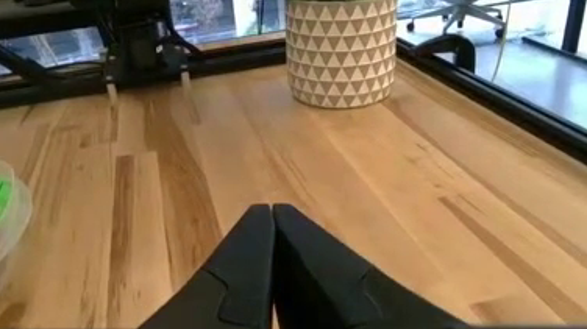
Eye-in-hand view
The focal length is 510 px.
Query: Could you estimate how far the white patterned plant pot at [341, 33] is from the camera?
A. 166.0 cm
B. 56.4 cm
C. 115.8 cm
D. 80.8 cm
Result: B.
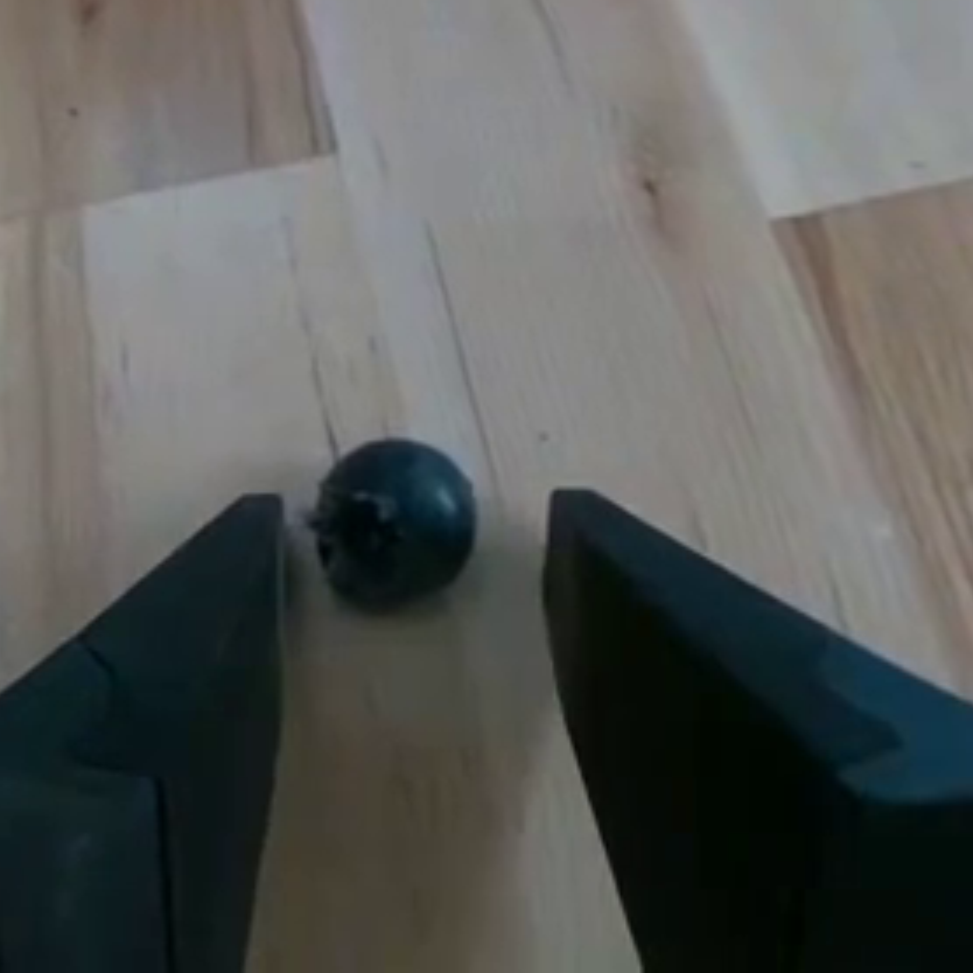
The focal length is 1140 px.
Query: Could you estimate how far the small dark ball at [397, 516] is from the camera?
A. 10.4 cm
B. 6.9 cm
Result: A.
